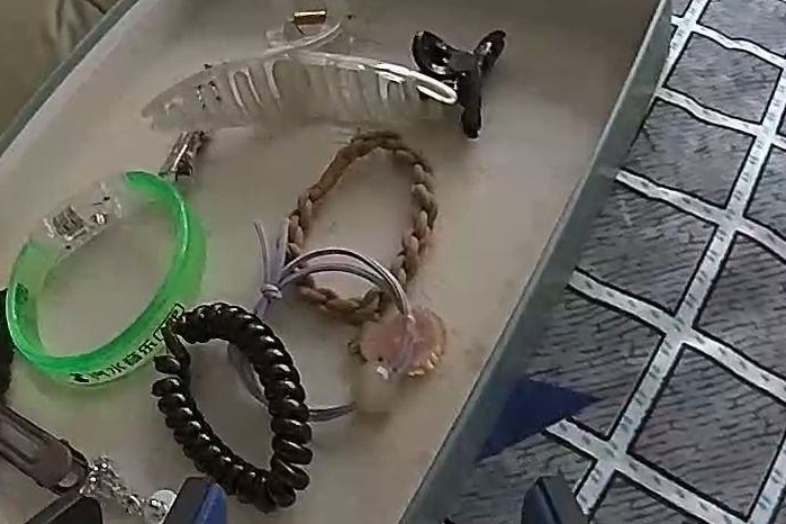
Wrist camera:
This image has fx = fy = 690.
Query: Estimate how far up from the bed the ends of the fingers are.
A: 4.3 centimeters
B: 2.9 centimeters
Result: A
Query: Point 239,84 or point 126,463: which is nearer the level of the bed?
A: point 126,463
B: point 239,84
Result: A
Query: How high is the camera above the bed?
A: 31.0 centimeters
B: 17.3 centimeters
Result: B
